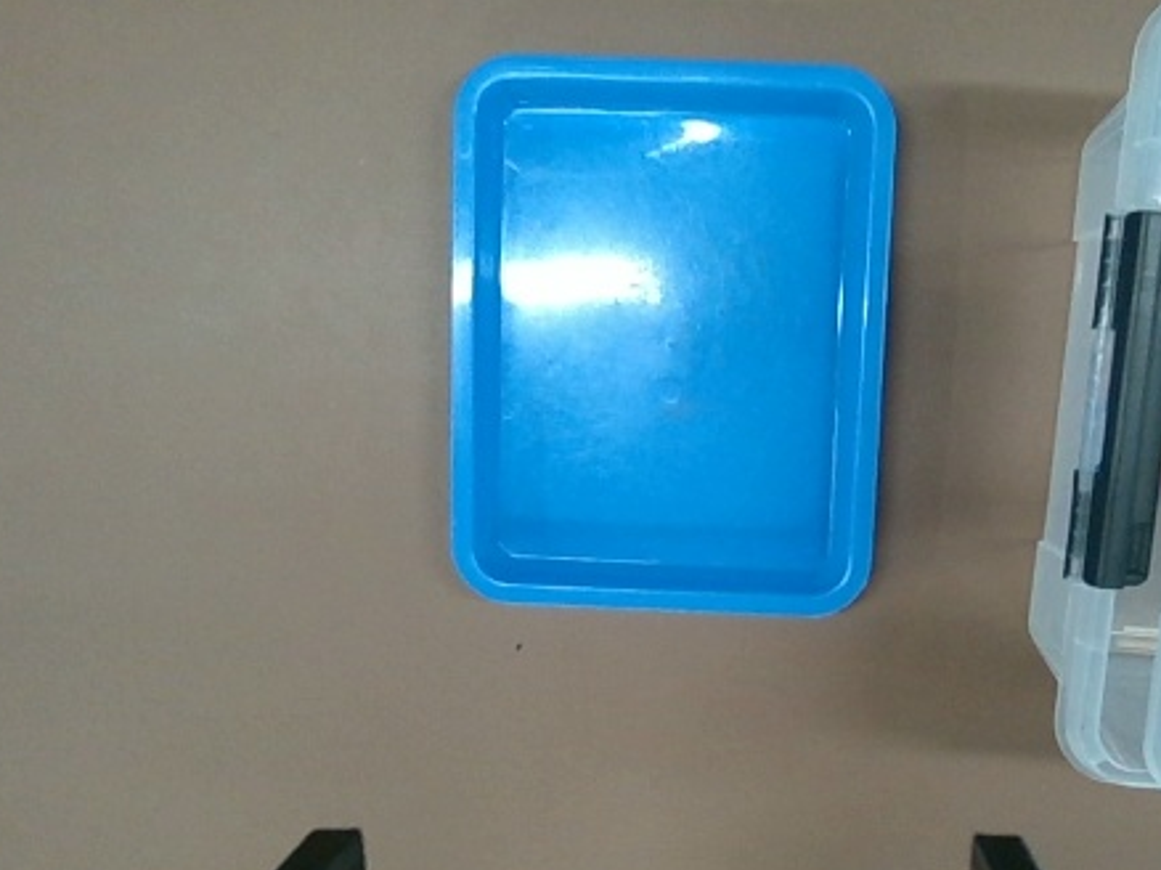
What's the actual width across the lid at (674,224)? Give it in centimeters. 26.1 centimeters
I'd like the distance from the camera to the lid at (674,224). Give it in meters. 0.642 meters
